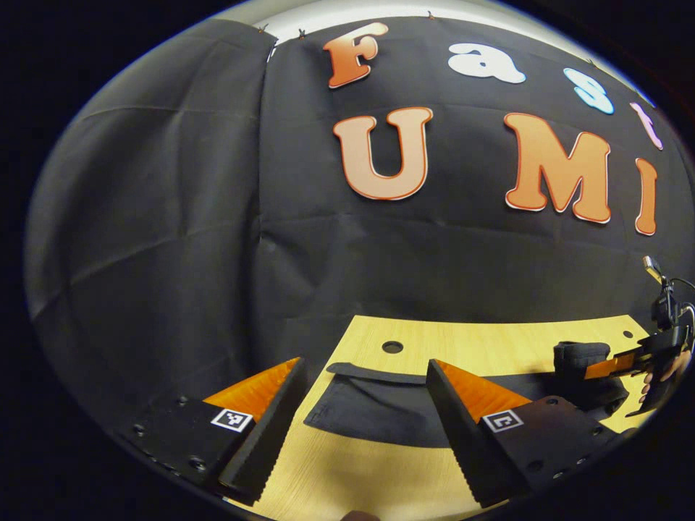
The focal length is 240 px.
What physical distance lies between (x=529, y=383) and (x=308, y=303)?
29.86 inches

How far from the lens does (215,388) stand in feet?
1.666

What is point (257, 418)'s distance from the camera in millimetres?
72

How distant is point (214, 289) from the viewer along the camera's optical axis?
0.569 m

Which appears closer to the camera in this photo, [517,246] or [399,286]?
[517,246]

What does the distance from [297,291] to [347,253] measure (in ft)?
0.798

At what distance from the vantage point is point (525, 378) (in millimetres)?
353

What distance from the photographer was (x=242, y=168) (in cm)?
60.6

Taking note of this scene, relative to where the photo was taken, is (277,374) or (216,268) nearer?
(277,374)

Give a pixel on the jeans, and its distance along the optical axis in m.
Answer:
(375, 405), 0.376 m

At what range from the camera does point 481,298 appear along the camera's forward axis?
2.032ft

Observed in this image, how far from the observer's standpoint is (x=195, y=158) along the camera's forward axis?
1.468ft

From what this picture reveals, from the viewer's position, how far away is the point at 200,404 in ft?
0.225

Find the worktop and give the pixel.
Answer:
(339, 477)

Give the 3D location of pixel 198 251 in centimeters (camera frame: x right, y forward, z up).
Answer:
(-38.8, 51.4, 2.9)

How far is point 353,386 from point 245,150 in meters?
0.791

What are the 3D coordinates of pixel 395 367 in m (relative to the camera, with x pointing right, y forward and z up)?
(0.116, 0.515, -0.304)

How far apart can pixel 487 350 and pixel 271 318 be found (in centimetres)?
73.0
